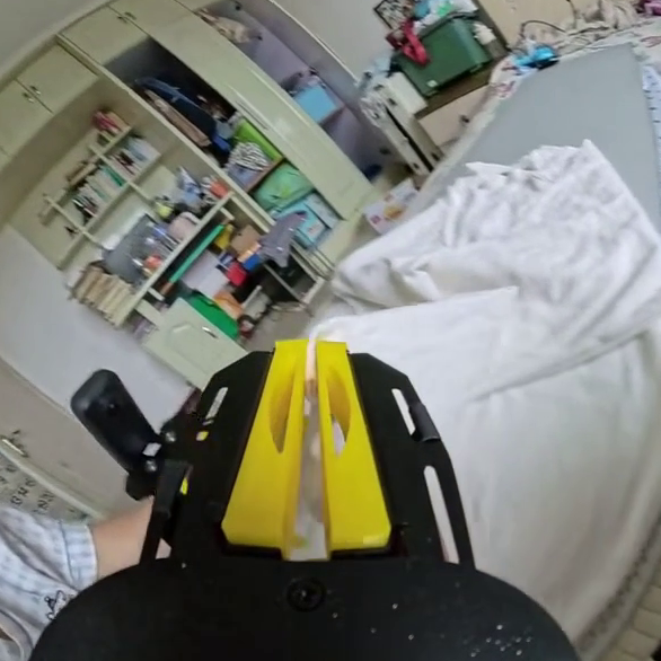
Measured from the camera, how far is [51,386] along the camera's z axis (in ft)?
8.535

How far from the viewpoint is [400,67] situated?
2.095 m

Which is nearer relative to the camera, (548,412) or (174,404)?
(548,412)

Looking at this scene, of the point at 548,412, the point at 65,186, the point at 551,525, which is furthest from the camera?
the point at 65,186

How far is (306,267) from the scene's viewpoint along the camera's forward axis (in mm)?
3085

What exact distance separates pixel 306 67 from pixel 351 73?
790 mm

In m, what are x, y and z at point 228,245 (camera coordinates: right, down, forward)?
(-1.003, -0.853, 3.004)

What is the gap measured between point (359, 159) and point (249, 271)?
1.954 metres

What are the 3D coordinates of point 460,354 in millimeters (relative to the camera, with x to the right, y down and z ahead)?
(151, 27, 352)

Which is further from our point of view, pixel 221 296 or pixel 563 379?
pixel 221 296

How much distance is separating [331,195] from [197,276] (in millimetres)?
1611

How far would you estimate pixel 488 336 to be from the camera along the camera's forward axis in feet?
1.110

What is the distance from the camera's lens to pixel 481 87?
64.15 inches

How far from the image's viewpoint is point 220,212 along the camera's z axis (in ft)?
9.460

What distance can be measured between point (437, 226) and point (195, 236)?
2715 millimetres

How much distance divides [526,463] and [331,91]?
163.23 inches

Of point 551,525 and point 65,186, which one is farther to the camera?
point 65,186

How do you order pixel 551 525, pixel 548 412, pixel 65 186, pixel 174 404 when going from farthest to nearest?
pixel 174 404, pixel 65 186, pixel 548 412, pixel 551 525

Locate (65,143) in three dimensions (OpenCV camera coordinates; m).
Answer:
(-2.645, -1.963, 2.230)

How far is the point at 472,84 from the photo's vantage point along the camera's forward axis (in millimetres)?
1746

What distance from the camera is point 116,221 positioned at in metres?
2.725

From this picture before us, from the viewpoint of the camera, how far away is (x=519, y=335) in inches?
12.12

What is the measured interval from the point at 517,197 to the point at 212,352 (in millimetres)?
2777
